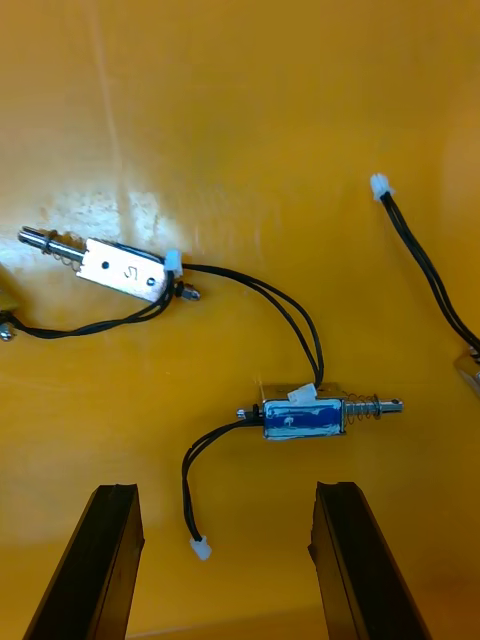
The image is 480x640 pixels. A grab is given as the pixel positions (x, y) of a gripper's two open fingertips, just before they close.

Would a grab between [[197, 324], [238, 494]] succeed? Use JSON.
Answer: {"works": false, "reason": "misses"}

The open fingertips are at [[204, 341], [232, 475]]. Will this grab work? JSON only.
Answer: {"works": false, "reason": "misses"}

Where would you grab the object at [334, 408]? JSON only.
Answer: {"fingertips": [[315, 341], [317, 451]]}

